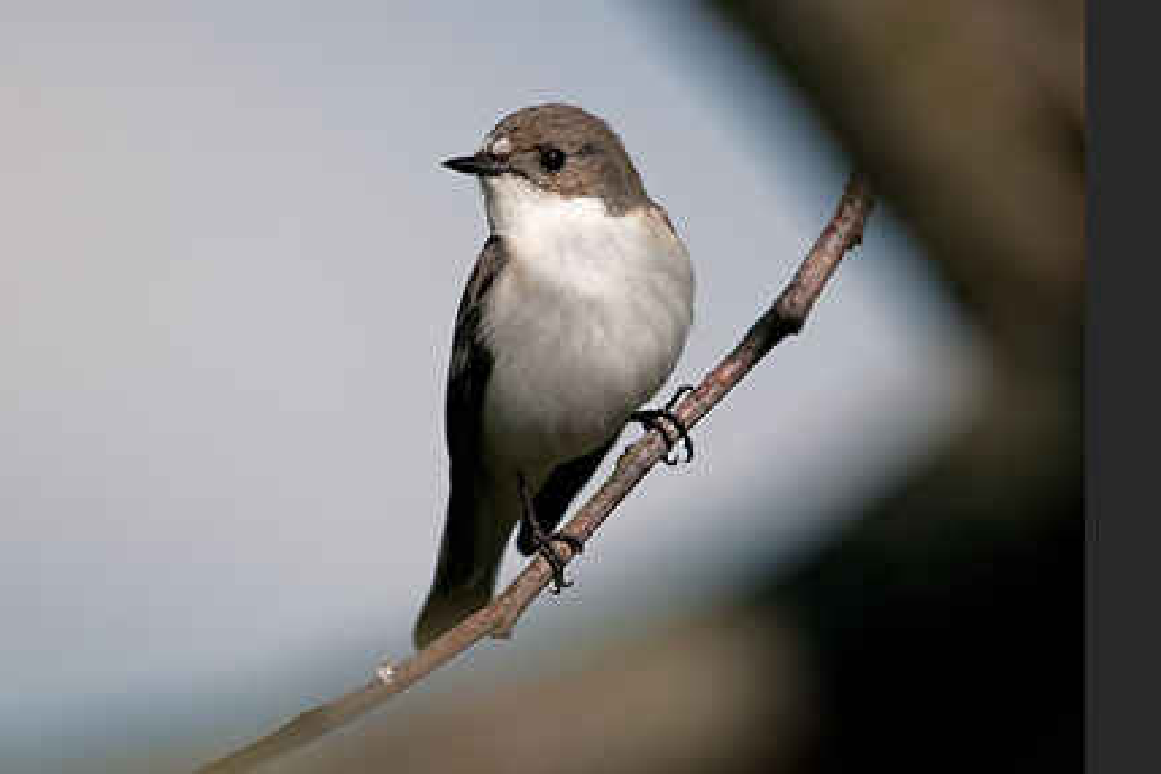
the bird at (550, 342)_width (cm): 5.0
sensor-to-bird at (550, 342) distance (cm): 45.6
